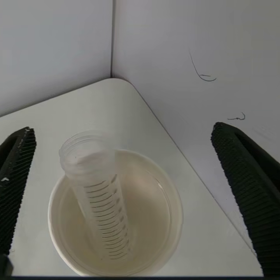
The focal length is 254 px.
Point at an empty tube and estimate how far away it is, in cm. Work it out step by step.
Position in the image: (96, 186)
Edge pixels: (79, 205), (121, 187)
Apparent size = sqrt((121 - 79)^2 + (205 - 187)^2) = 46 px
Actual size: about 2.9 cm
Depth = focal length * actual size / apparent size = 254 * 2.9 / 46 = 16.0 cm
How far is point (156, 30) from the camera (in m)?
0.217
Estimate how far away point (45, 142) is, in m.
0.275
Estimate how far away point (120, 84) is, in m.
0.318
